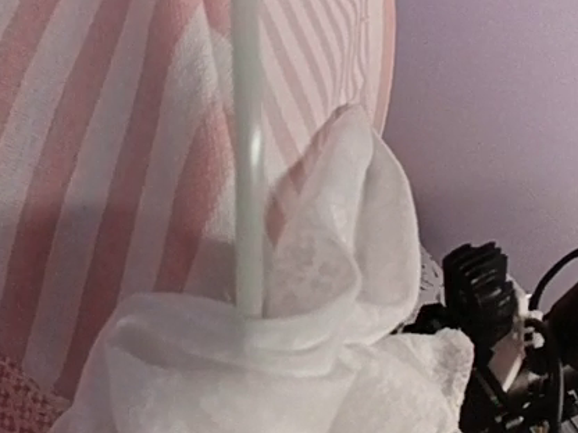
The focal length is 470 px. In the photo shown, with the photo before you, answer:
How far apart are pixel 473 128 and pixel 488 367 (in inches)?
26.09

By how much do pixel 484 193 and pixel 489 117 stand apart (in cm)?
14.0

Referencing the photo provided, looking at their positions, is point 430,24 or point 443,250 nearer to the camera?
point 430,24

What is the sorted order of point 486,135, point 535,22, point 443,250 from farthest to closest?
point 443,250, point 486,135, point 535,22

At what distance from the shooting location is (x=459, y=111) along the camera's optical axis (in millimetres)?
826

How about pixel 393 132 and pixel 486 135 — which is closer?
pixel 486 135

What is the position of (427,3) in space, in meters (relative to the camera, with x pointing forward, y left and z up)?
(0.806, -0.267, 0.396)

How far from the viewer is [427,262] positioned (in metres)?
0.848

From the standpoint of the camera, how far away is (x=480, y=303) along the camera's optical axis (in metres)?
0.196

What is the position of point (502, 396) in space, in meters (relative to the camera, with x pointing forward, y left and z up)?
(0.234, -0.120, -0.100)

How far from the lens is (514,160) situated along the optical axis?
0.789 m

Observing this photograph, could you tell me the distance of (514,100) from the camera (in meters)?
0.765

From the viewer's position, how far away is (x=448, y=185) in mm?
869

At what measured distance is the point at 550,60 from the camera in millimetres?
711

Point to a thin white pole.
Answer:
(246, 75)

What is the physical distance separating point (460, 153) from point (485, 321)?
0.700m

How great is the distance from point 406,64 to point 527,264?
1.449ft

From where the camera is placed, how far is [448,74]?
820 mm
